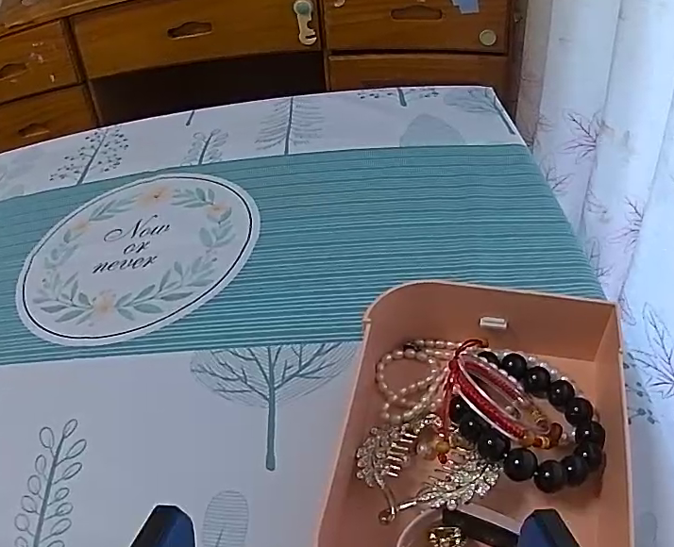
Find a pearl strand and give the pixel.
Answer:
(412, 363)

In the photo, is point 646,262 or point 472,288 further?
point 646,262

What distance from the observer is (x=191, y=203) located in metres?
0.479

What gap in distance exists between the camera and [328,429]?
0.299 meters

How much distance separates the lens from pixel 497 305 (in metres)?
0.305

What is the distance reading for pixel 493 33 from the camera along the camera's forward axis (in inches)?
38.60

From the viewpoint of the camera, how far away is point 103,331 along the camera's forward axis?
1.228ft

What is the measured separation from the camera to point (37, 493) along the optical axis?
0.923ft

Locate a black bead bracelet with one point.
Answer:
(557, 444)

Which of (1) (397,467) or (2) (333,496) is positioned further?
(1) (397,467)

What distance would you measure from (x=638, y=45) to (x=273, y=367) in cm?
46.7

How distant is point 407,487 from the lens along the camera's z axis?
26.0cm

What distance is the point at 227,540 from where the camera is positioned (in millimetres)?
255

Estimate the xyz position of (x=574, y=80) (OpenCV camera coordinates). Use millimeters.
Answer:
(307, -266, 693)

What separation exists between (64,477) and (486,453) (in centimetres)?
23.0

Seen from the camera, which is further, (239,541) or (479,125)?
(479,125)

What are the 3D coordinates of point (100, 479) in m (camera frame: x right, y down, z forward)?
(-0.133, 0.109, 0.286)

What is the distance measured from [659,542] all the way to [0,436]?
38.7cm

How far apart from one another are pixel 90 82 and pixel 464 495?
3.812 ft

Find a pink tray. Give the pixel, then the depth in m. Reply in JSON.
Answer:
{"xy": [616, 472], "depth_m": 0.227}
